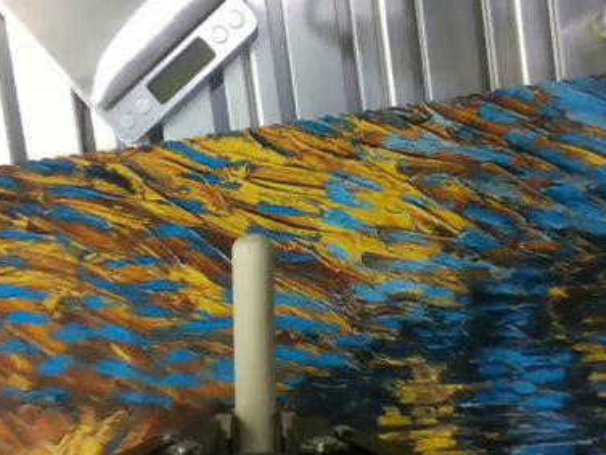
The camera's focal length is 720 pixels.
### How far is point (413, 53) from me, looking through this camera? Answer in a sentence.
I'd estimate 423 millimeters.

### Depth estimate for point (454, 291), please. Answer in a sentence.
It's roughly 429 millimeters from the lens.

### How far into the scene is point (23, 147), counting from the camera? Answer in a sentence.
It's 405 millimeters away.

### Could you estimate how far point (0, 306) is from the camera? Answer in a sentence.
It's roughly 405 millimeters from the lens.

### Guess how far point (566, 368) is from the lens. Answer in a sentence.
It's about 437 millimeters away.

